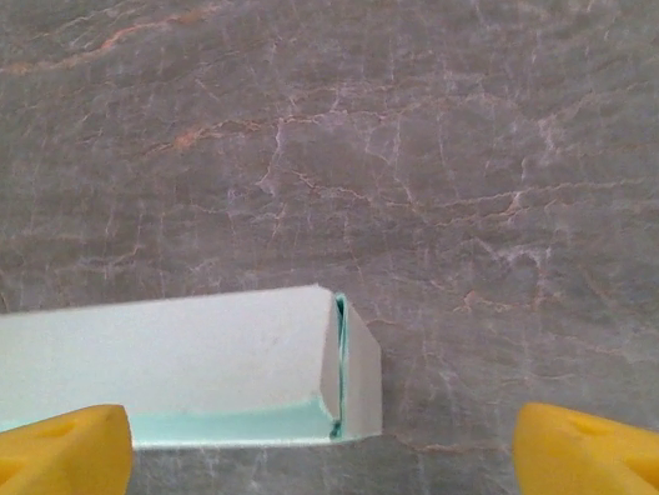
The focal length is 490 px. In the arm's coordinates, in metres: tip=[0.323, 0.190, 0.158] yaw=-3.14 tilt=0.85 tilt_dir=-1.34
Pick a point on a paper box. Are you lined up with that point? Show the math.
Paper box: at (140, 354)
Where the gripper would land, going straight down: (397, 429)
Offset right in the picture ≈ -0.062 m
Offset up in the picture ≈ 0.020 m
Picture right, in the arm's axes = (cos(yaw), sin(yaw)) = (cos(-3.14), sin(-3.14)) = (-1.000, -0.002)
Picture up, in the arm's axes = (-sin(yaw), cos(yaw)) = (0.002, -1.000)
Move = offset right × picture right + offset up × picture up = -0.062 × (-1.000, -0.002) + 0.020 × (0.002, -1.000) = (0.062, -0.020) m
New position = tip + move = (0.323, 0.190) + (0.062, -0.020) = (0.385, 0.170) m
Distance to move = √(0.062² + (-0.020)²) = 0.065 m
Lined up (within 0.02 m)? 0.065 ≥ 0.02, so no
